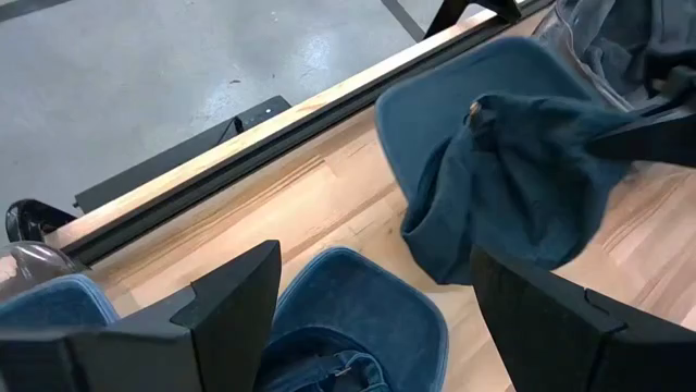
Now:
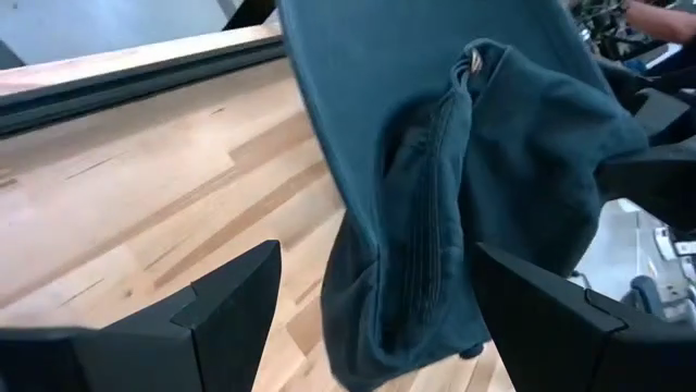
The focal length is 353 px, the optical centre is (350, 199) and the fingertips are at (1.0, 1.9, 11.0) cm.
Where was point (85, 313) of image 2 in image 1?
[366, 241]
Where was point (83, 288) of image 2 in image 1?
[364, 225]
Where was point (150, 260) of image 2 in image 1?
[400, 210]
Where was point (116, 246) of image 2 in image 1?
[380, 199]
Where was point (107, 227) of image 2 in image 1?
[373, 186]
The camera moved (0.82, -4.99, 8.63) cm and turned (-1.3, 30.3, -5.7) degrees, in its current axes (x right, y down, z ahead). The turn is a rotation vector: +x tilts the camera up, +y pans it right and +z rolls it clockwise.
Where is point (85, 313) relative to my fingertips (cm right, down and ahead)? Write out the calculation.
In image 1: (366, 241)
Lens distortion: small
Corrected for the turn = (366, 241) rotated by (1.3, -30.3, 5.7) degrees = (160, 229)
Disparity in y = 229 - 313 = -84 px
Pixels from centre = 229 - 199 = 30 px
Depth = (focal length * move down - pixels from centre * move ahead) / disparity = (353 * (-4.99) - 30 * 8.63) / (-84) = (-1761.47 - 258.9) / (-84) = -2020.37 / (-84) = 24.1 cm
Right of the camera ≈ -18.4 cm
Down from the camera ≈ 7.8 cm
Offset = (right, down, depth) - fingertips = (-18.4, 7.8, 24.1) - (1.0, 1.9, 11.0) = (-19.4, 5.9, 13.1) cm
Is that point where the fingertips would close? no
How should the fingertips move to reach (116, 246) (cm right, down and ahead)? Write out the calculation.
In image 1: (380, 199)
Lens distortion: small
Corrected for the turn = (380, 199) rotated by (1.3, -30.3, 5.7) degrees = (183, 184)
Disparity in x = 183 - 116 = 67 px
Pixels from centre = 183 - 350 = -167 px
Depth = (focal length * move right - pixels from centre * move ahead) / disparity = (353 * 0.82 - (-167) * 8.63) / 67 = (289.46 - (-1441.21)) / 67 = 1730.67 / 67 = 25.8 cm
Right of the camera ≈ -17.3 cm
Down from the camera ≈ 3.5 cm
Offset = (right, down, depth) - fingertips = (-17.3, 3.5, 25.8) - (1.0, 1.9, 11.0) = (-18.3, 1.6, 14.8) cm
Is that point where the fingertips would close? no
